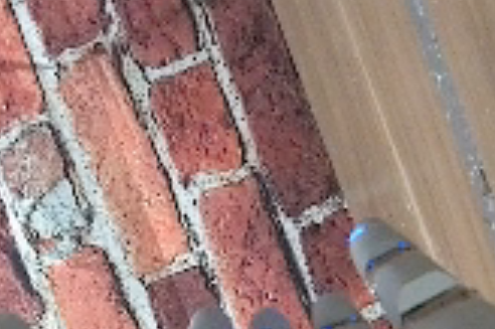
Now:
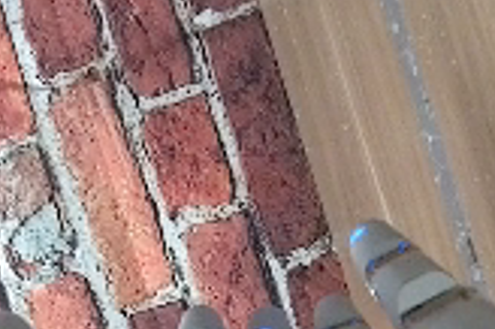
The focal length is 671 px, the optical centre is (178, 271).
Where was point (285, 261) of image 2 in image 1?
[297, 220]
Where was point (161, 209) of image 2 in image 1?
[173, 177]
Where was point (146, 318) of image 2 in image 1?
[165, 285]
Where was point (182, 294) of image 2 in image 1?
[199, 259]
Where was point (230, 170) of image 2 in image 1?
[240, 134]
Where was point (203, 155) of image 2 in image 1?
[212, 121]
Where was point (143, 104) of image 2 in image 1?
[150, 74]
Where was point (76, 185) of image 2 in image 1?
[89, 159]
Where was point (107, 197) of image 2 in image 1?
[119, 169]
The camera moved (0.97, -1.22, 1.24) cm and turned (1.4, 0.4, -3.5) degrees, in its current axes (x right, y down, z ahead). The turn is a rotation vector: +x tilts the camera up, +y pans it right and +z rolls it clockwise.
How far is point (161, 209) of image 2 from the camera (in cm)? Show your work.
Match in image 1: (173, 177)
Lens distortion: small, but non-square pixels can throw off triangulation
Depth by eye: about 55.5 cm
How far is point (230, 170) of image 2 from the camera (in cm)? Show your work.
Match in image 1: (240, 134)
Lens distortion: small, but non-square pixels can throw off triangulation
Depth by eye: about 55.1 cm
